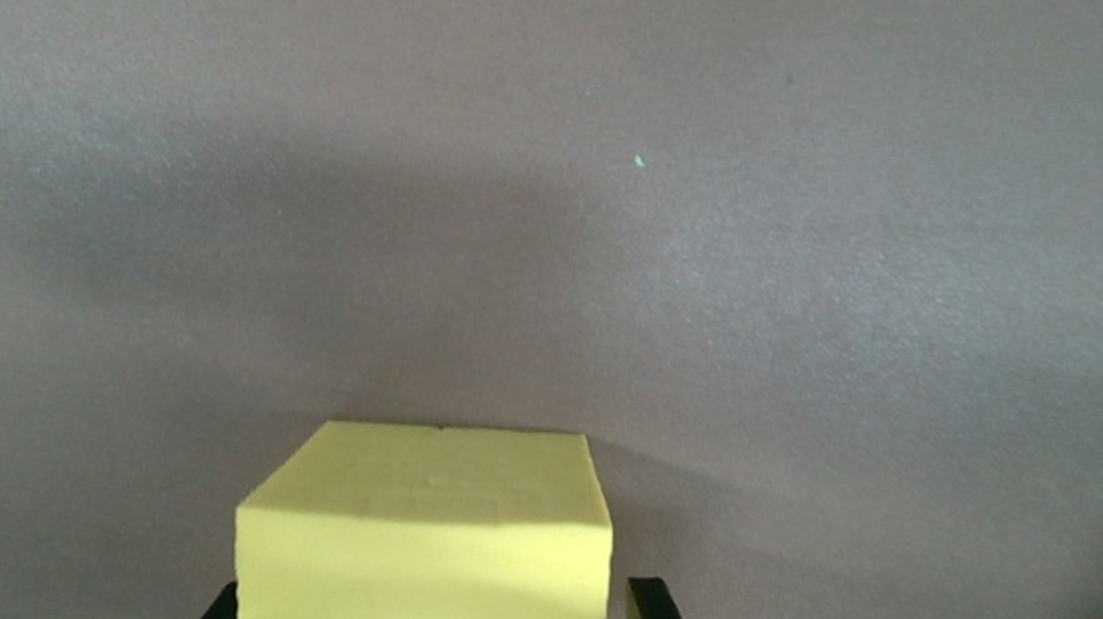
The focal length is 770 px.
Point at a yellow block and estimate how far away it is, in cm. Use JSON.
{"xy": [423, 570], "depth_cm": 12.2}
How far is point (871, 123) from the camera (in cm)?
17.1
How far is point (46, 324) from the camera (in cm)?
18.2
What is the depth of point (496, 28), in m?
0.171
